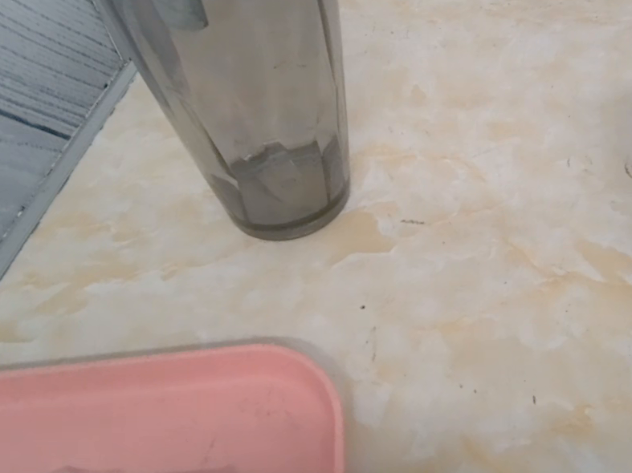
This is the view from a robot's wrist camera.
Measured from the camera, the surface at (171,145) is 29.8 centimetres away.
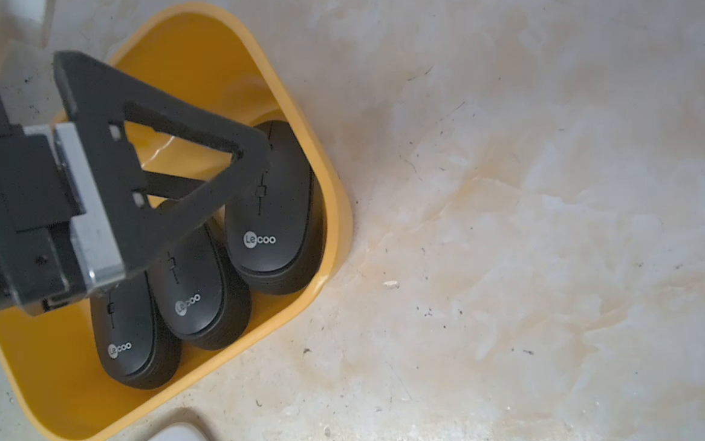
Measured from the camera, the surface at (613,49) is 20.8 centimetres away.
